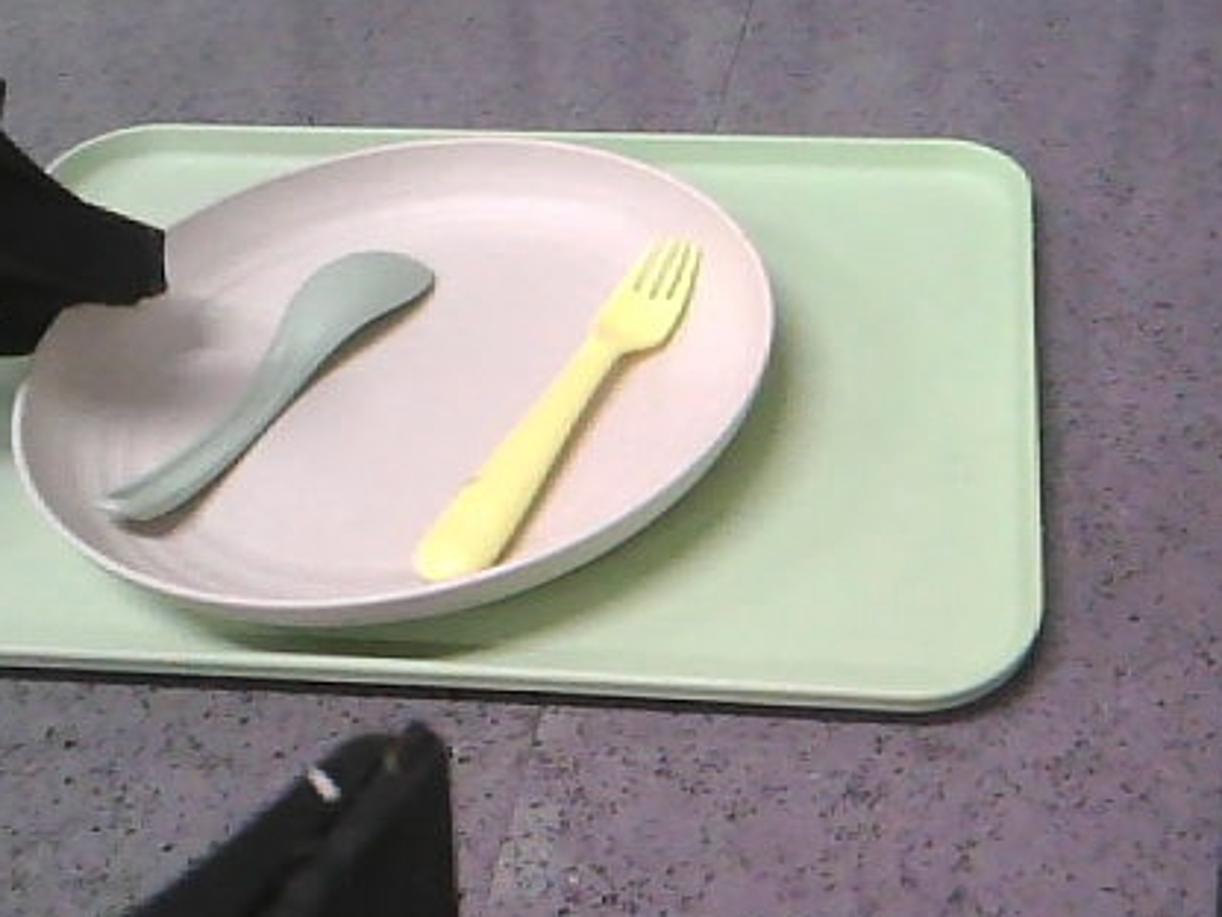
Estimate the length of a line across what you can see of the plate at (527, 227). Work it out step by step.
Physical size: about 21.9 cm
Edge pixels: (20, 470), (770, 297)
Size in pixels = sqrt((770 - 20)^2 + (470 - 297)^2) = 770 px
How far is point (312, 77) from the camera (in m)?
0.642
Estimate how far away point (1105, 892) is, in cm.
33.1
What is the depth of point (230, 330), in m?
0.487
